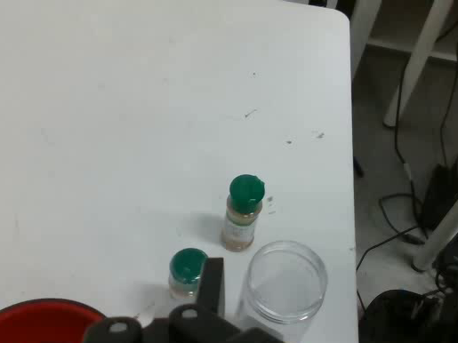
In image terms, the vertical direction the spice bottle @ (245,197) must move to reach the red bowl @ (36,322) is down.
The photo shows the spice bottle, relative to the red bowl @ (36,322), on the right.
